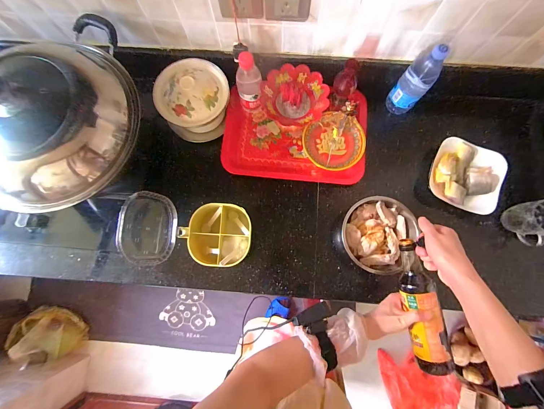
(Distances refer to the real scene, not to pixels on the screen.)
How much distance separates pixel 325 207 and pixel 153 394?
1.377 metres

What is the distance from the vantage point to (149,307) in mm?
1374

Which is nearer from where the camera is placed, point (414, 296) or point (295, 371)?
point (295, 371)

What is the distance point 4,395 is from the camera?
92.5 cm

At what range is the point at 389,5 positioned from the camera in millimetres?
489

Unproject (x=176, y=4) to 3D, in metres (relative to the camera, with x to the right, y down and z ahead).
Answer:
(-0.199, -0.415, 0.525)

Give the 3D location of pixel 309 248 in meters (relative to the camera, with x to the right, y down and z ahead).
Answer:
(0.096, 0.112, 0.648)

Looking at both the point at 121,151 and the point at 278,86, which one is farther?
the point at 278,86

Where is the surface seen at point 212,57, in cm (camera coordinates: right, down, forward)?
(-15.4, -37.8, 65.2)

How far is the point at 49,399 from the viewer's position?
1.056 m

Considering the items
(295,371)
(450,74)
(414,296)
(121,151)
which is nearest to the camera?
(295,371)

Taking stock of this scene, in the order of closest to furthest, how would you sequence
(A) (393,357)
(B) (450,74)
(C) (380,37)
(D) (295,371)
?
(D) (295,371) < (C) (380,37) < (B) (450,74) < (A) (393,357)

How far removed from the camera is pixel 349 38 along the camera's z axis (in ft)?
1.876

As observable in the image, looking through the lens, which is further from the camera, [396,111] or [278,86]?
[396,111]

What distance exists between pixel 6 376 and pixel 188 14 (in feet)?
4.848

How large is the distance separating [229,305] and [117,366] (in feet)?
2.056

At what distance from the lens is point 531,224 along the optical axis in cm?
59.2

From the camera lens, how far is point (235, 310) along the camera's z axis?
1.359m

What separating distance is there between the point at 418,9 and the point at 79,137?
2.351ft

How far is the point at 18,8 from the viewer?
0.556 m

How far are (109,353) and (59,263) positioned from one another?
0.980 meters

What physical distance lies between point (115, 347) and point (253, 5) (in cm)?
160.2

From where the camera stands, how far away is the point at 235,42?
1.915 ft
